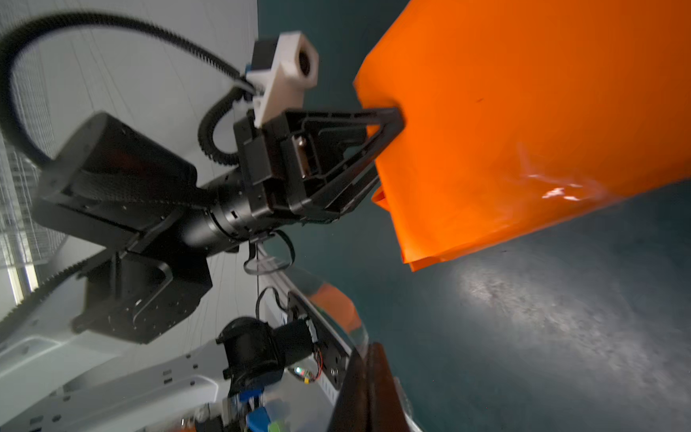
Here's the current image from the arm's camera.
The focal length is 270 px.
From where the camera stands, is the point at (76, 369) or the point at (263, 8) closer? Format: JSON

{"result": "point at (76, 369)"}

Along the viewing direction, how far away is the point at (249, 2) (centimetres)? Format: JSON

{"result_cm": 55.7}

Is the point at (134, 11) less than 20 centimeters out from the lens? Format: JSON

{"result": false}

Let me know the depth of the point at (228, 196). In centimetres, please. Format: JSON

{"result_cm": 19.3}

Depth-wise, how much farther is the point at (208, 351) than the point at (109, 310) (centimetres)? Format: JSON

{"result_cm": 17.2}

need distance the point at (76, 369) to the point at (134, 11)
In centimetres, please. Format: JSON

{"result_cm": 52.3}

